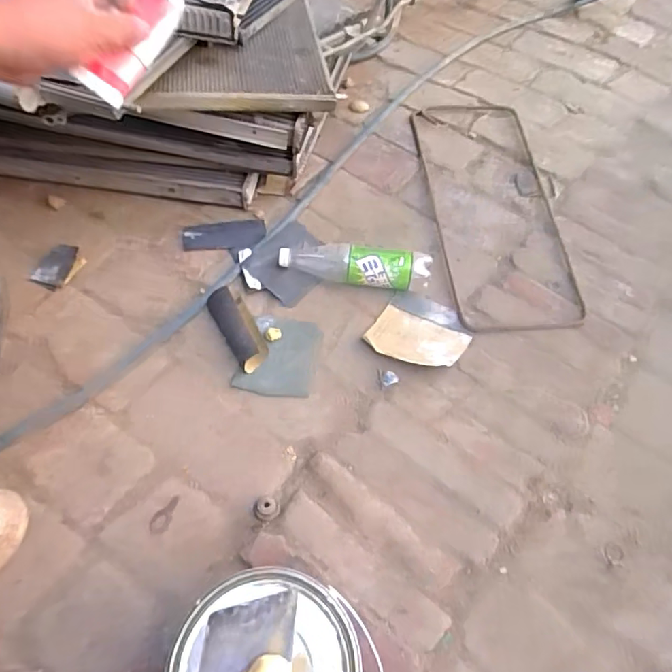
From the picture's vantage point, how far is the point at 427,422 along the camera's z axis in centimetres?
72.0

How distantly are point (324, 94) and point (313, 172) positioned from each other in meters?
0.24

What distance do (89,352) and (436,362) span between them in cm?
50.1

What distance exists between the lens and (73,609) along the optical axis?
0.59 m

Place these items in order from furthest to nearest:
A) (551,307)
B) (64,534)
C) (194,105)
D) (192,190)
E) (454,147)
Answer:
(454,147), (192,190), (551,307), (194,105), (64,534)

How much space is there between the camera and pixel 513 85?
117.2 cm

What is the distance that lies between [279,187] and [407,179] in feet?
0.79

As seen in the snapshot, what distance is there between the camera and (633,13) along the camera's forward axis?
4.507 ft

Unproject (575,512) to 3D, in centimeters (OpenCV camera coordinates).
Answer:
(30.2, 22.3, 67.2)

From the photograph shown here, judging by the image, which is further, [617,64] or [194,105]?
[617,64]

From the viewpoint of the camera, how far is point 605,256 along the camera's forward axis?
35.47 inches

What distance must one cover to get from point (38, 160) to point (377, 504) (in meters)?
0.82

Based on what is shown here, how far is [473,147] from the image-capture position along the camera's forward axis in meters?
1.05

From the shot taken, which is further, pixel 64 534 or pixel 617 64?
pixel 617 64

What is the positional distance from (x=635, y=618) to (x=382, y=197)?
728 millimetres

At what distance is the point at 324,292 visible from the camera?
0.85 meters

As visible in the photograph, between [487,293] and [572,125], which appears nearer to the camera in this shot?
[487,293]

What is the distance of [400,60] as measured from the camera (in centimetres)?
121.5

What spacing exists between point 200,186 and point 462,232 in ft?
1.52

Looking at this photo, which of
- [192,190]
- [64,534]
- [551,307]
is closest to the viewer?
[64,534]

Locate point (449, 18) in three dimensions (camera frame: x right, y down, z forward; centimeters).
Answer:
(28.9, -80.6, 134.9)

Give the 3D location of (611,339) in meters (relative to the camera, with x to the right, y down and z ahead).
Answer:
(0.420, 0.006, 0.809)

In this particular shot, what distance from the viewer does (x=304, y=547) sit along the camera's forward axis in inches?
24.87
